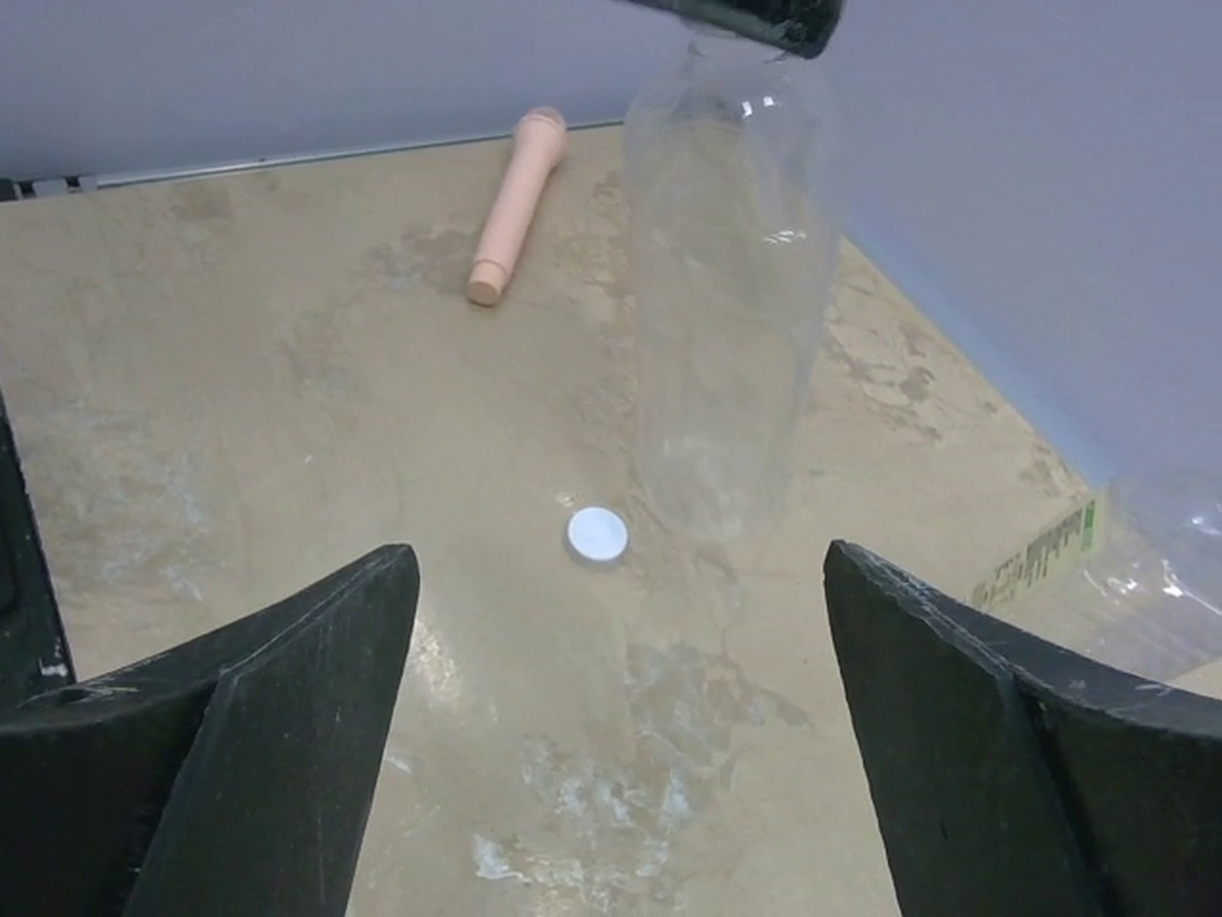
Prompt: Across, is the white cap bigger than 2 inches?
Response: No

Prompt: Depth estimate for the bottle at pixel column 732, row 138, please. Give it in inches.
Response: 7.5 inches

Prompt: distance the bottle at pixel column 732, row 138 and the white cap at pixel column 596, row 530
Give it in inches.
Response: 12.4 inches

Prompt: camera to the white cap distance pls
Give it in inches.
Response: 18.8 inches

